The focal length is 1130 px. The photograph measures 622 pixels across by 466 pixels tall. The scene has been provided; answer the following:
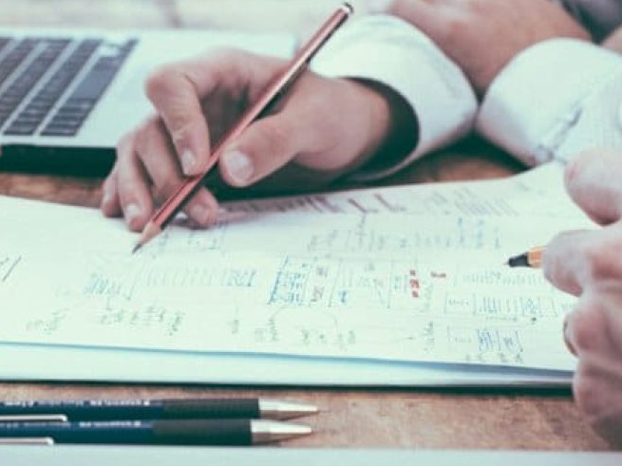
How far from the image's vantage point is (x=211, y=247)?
2.13ft

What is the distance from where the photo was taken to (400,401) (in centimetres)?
52

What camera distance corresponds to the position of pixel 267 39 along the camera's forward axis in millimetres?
1108

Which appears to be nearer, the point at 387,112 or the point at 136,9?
the point at 387,112

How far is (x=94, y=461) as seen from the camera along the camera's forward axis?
422 mm

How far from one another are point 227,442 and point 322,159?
1.05 feet

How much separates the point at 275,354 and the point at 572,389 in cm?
13

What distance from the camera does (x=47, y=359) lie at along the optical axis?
0.52 m

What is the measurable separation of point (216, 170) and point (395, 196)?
12 centimetres

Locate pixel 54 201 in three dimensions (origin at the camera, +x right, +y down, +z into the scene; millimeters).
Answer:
(-169, -21, 736)

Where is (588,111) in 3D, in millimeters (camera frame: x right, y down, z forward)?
(190, -84, 815)

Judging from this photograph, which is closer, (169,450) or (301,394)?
(169,450)

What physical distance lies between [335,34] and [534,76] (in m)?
0.18

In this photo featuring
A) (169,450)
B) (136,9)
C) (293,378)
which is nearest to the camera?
(169,450)

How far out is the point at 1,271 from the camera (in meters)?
0.60

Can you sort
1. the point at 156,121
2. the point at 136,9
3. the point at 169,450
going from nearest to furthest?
the point at 169,450
the point at 156,121
the point at 136,9

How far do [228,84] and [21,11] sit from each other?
0.58 m

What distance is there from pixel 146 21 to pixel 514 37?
17.9 inches

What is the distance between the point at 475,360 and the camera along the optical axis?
21.1 inches

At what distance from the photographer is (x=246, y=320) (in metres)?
0.56

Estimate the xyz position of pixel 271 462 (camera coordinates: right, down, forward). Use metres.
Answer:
(-0.02, 0.09, 0.43)

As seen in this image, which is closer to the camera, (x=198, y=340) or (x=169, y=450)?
(x=169, y=450)

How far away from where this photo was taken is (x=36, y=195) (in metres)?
0.75
